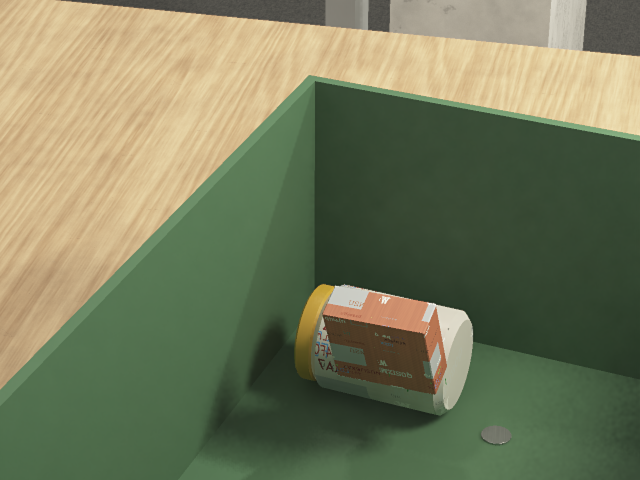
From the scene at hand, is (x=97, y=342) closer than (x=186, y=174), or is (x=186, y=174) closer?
(x=97, y=342)

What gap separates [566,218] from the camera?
149.7 centimetres

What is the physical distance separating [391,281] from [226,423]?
20.5 cm

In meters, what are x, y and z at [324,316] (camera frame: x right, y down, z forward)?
(0.003, 0.057, 1.399)

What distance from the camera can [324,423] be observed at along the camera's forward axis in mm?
1487

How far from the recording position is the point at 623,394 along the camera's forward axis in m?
1.523

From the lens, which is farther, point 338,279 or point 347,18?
point 347,18

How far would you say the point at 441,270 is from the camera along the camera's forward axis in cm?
156.8

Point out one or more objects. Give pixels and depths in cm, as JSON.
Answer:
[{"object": "coin", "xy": [496, 435], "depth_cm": 147.1}]

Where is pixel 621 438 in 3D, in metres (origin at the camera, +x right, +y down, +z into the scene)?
(0.237, 0.156, 1.472)

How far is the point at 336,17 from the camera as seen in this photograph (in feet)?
12.287

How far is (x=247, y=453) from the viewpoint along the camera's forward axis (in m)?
1.452

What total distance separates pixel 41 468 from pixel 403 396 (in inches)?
14.26

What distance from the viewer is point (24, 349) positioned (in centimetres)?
158.1

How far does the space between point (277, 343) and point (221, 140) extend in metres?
0.399

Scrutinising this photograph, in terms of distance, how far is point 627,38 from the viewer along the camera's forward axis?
14.001ft

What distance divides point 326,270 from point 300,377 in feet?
0.377
